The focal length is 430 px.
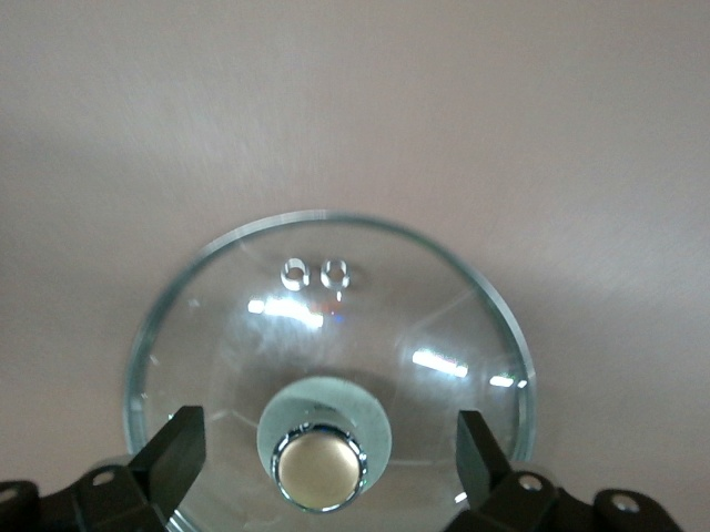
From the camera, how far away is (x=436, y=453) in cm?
26.1

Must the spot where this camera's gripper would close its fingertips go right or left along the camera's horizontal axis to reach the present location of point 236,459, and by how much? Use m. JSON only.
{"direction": "left", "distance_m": 0.064}

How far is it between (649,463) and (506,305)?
137 millimetres

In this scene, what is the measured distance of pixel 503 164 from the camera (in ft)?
0.790

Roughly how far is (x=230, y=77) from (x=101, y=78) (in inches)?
2.78

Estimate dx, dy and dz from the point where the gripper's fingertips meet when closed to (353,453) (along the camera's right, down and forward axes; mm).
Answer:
(8, 21, 31)

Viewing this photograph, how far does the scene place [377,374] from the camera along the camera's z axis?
25.4cm

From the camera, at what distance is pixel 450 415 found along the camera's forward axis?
0.846ft

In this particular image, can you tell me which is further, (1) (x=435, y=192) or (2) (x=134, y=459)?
(1) (x=435, y=192)

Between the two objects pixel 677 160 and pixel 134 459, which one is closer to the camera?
pixel 134 459

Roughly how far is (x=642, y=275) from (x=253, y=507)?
27.3cm

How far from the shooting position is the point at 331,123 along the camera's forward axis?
237 mm

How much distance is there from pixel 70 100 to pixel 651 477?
407mm

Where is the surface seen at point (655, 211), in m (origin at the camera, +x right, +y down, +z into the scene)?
(0.170, -0.034, 0.245)

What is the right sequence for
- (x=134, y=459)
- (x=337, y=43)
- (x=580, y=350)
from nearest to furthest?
(x=134, y=459), (x=337, y=43), (x=580, y=350)

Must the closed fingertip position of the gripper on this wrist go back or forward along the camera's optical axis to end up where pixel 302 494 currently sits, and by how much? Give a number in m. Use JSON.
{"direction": "forward", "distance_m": 0.031}

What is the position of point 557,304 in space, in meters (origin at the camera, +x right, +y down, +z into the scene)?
(0.116, 0.020, 0.251)

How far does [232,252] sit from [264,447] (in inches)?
4.20

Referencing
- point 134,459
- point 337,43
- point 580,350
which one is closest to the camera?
point 134,459

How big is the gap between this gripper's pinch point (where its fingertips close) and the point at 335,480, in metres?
0.045

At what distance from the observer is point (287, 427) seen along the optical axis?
8.17 inches

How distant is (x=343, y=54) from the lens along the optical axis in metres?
0.233

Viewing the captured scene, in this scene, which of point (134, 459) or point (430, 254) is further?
point (430, 254)

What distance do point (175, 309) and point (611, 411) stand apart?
0.268m

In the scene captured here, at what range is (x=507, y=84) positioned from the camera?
0.235 meters

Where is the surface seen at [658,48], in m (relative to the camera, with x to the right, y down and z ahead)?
(0.164, -0.122, 0.234)

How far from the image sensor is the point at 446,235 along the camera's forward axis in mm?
245
